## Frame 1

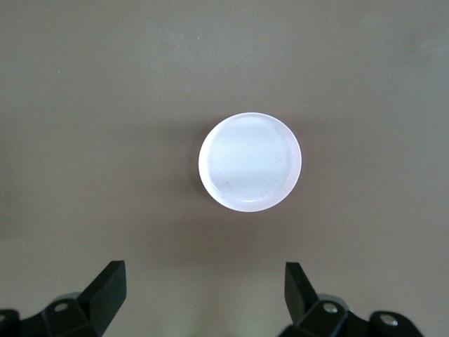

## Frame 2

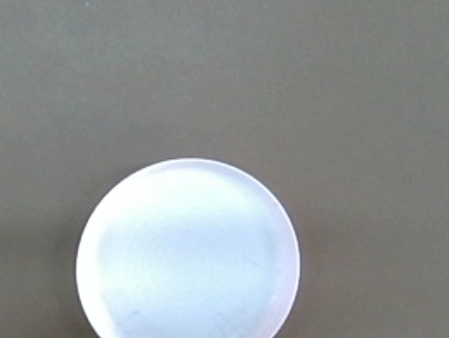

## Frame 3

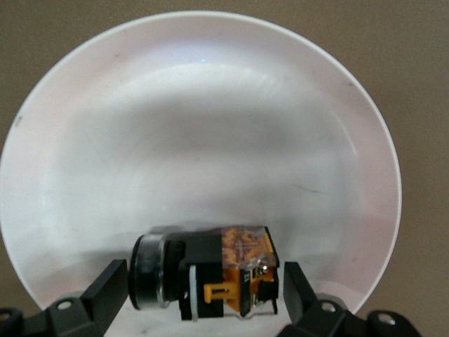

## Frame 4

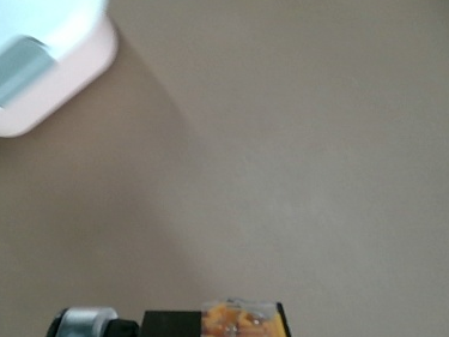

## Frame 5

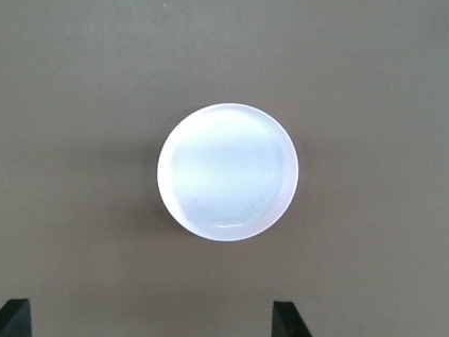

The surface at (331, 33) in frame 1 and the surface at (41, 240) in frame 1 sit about 67.2 cm from each other.
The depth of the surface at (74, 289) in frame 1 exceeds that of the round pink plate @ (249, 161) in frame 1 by 7.8 cm.
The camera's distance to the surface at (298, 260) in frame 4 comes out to 52.4 cm.
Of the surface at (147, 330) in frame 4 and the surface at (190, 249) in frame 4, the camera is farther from the surface at (190, 249) in frame 4.
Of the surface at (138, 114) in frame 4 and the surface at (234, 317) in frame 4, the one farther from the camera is the surface at (138, 114) in frame 4.
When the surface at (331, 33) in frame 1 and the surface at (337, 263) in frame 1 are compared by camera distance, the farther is the surface at (337, 263) in frame 1.
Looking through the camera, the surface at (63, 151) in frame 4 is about 55.1 cm away.
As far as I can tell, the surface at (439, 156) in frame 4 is 53.3 cm from the camera.
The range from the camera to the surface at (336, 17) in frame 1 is 44.0 cm.
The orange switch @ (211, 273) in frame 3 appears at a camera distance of 11.5 cm.
